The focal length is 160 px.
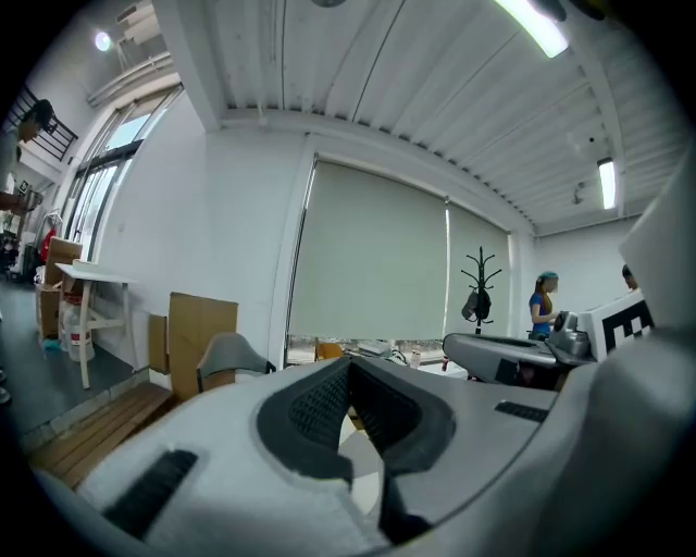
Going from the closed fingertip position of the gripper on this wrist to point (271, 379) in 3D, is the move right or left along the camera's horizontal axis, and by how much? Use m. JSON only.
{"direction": "left", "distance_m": 0.049}

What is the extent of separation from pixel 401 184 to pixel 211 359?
2.350 meters

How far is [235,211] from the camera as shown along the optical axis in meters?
1.091

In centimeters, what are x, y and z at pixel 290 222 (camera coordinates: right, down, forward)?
(-44.1, -44.2, 118.9)

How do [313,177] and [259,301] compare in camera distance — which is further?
[313,177]

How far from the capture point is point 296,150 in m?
1.238

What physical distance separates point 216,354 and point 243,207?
43.39 inches

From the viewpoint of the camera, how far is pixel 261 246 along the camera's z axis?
113.7 cm

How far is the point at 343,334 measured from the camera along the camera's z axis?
1.435 m

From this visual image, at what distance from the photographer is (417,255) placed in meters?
1.645

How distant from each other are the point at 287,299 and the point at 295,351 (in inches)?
21.16

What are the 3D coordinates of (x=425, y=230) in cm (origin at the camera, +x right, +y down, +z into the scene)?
(86.9, -55.6, 169.6)

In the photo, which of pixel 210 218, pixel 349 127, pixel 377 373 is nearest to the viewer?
pixel 377 373

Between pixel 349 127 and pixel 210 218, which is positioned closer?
pixel 210 218

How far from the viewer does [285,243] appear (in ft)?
3.840

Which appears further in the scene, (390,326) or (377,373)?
(390,326)

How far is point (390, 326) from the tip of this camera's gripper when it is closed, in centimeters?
154.0

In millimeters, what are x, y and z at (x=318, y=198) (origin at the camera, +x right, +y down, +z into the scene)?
(-283, -768, 1444)

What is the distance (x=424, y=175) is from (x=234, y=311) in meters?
2.307

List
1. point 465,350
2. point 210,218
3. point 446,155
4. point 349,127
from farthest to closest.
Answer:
point 446,155
point 349,127
point 210,218
point 465,350

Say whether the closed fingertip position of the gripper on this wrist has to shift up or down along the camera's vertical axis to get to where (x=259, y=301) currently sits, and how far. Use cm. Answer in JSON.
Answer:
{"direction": "down", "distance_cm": 11.0}

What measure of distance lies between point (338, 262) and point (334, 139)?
4.104 ft

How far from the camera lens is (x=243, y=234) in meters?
1.103

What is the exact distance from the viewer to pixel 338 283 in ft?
4.754

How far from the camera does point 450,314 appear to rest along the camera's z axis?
1.721 meters

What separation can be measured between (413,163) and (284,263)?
1.709 m

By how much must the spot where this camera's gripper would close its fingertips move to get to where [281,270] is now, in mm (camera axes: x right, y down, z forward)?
(-499, -122, 1042)
